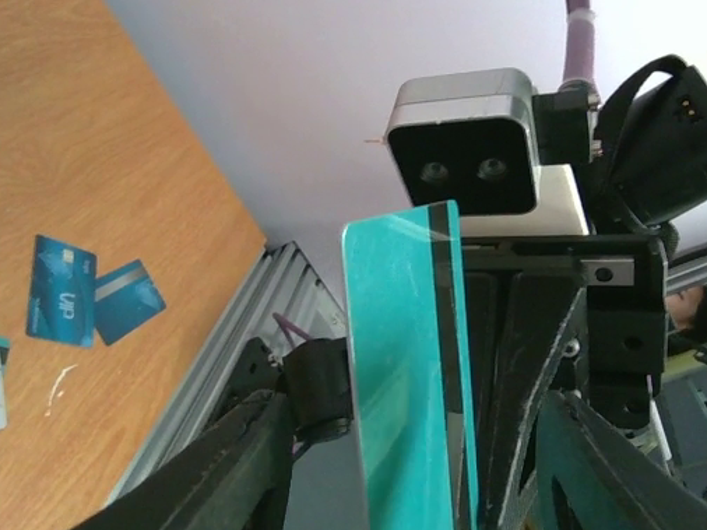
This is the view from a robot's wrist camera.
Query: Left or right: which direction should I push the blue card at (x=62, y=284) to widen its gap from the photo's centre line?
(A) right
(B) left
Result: (B) left
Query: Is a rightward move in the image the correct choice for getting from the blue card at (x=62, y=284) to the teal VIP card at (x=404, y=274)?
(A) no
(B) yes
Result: (B) yes
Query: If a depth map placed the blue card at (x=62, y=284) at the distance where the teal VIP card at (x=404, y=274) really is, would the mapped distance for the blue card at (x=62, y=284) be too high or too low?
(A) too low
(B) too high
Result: (A) too low
